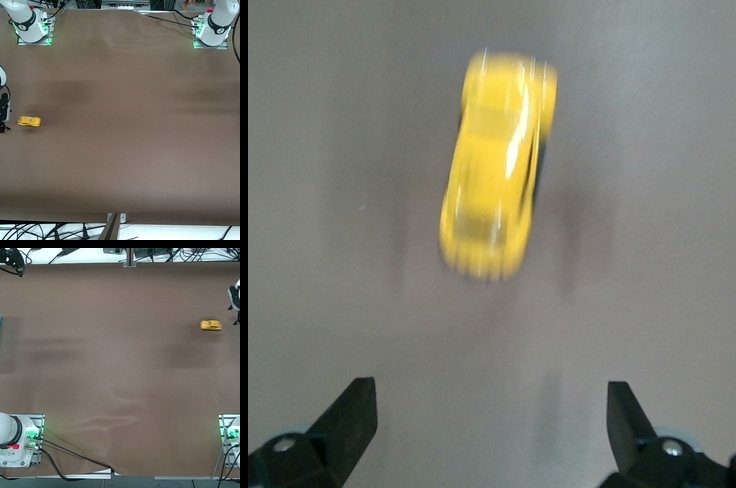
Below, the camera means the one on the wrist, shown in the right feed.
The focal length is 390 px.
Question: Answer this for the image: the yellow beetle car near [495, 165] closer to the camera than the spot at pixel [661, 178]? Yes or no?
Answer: yes

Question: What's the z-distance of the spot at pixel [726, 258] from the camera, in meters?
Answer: 0.203 meters

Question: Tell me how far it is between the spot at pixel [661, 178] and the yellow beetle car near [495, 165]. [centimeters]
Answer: 10.1 centimeters

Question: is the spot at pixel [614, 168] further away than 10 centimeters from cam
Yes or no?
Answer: yes

